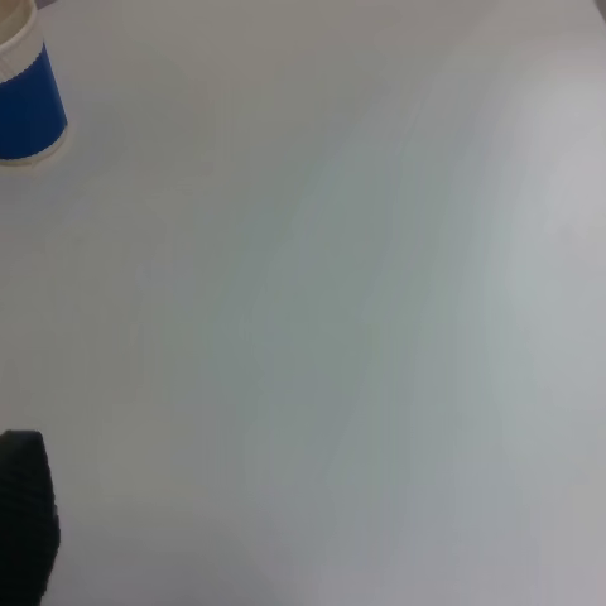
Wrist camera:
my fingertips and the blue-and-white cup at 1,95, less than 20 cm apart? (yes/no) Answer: no
